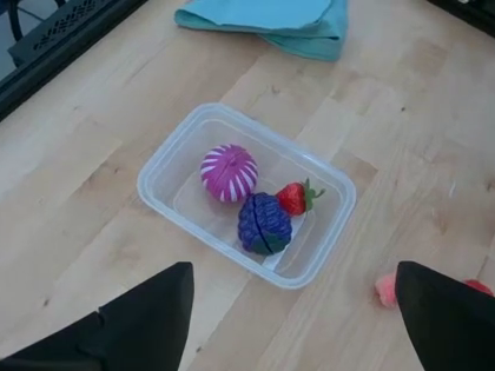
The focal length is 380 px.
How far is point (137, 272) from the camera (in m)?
0.349
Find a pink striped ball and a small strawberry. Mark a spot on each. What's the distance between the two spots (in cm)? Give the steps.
Pink striped ball: at (228, 166), depth ≈ 35.0 cm
Small strawberry: at (296, 196), depth ≈ 36.1 cm
Gap across the image ≈ 6.9 cm
Depth gap = 36.1 − 35.0 = 1.1 cm
Straight-line distance = √(gap across the image² + depth gap²) = √(6.9² + 1.1²) = 7.0 cm
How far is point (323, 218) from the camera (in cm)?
38.9
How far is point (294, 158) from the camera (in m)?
0.359
